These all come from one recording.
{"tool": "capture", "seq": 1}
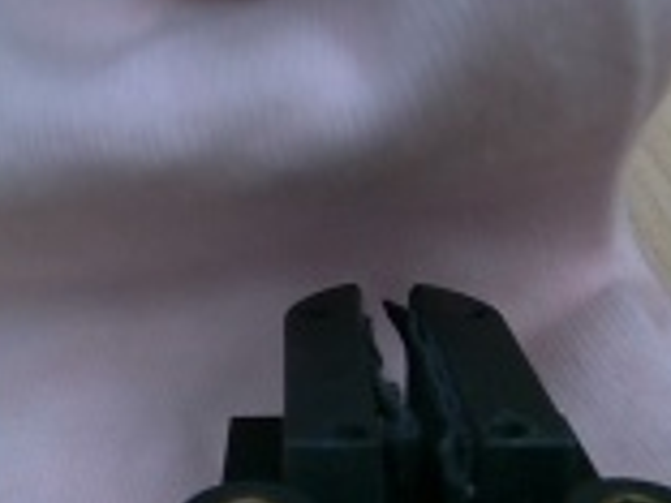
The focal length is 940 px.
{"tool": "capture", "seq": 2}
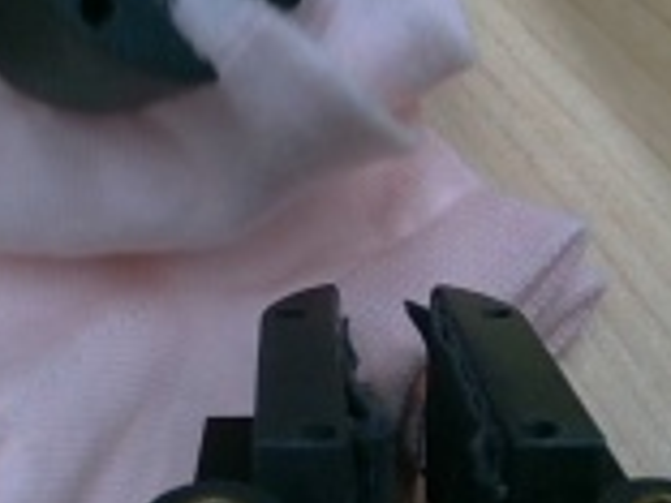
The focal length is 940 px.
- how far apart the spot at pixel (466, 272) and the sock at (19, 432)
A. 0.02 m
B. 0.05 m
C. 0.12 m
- B. 0.05 m
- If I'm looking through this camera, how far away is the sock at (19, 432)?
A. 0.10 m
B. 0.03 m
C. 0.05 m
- A. 0.10 m
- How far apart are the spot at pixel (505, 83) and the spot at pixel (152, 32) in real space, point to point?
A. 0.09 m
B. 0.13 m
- A. 0.09 m
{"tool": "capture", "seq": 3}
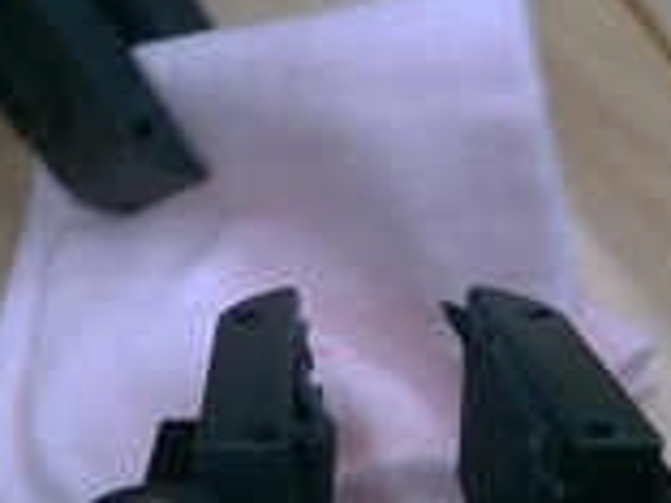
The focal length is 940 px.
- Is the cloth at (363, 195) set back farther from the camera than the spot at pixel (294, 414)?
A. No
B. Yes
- B. Yes
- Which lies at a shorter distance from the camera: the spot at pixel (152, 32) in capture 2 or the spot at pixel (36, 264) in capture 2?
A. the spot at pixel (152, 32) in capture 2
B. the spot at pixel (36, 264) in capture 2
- A. the spot at pixel (152, 32) in capture 2
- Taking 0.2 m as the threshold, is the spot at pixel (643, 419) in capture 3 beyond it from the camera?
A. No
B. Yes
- A. No
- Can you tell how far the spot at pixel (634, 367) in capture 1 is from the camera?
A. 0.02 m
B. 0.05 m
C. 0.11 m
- C. 0.11 m
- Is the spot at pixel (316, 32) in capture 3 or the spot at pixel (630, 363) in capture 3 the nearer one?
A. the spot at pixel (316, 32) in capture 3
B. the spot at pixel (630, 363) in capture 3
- A. the spot at pixel (316, 32) in capture 3
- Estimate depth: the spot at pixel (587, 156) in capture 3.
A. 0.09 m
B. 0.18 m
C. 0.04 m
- B. 0.18 m
